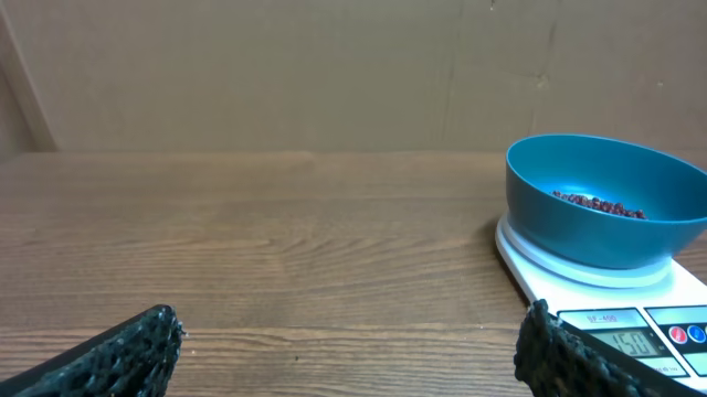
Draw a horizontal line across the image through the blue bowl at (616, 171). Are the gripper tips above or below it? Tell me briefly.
In the image, the gripper tips are below the blue bowl at (616, 171).
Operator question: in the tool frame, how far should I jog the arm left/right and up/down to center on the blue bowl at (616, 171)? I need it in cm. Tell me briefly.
Shift 27.7 cm right and 6.7 cm down.
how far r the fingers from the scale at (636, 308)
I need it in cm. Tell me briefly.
approx 30.2 cm
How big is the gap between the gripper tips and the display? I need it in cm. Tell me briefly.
That's about 27.5 cm.
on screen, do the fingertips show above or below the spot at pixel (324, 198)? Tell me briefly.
The fingertips appear below the spot at pixel (324, 198) in the image.
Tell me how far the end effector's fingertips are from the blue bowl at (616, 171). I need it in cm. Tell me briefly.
40.0 cm in a straight line.
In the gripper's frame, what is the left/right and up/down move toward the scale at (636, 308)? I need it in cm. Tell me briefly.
The gripper should go 22.8 cm right and 13.3 cm down.
